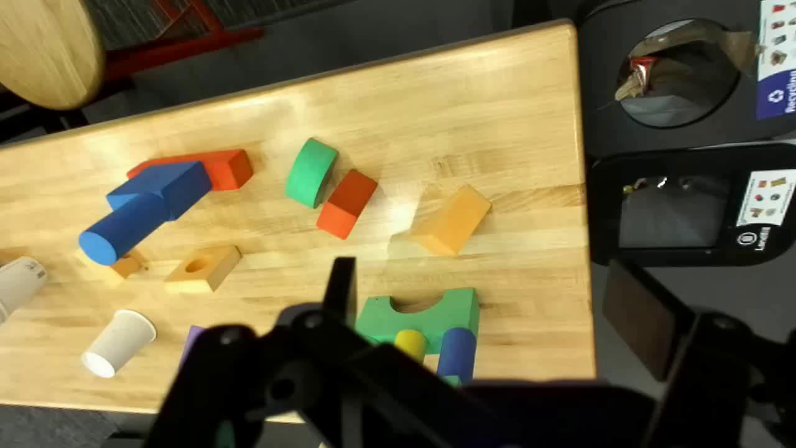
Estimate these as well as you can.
Does the width of the red block at <341, 212> exceed 1 inch? Answer yes or no. Yes
Tell me the actual length of the green block at <311, 170>. It's about 3 inches long.
Estimate the physical length of the blue cylinder at <112, 237> from the picture. Best guess, 3 inches.
Find the distance between the blue block at <178, 182> and the blue cylinder at <112, 237>. I get 4 inches.
Does a 3 inches opening suffice to grasp the green block at <311, 170> across its width? Answer yes or no. Yes
Would a 2 inches slot accommodate the blue cylinder at <112, 237> widthwise? Answer yes or no. Yes
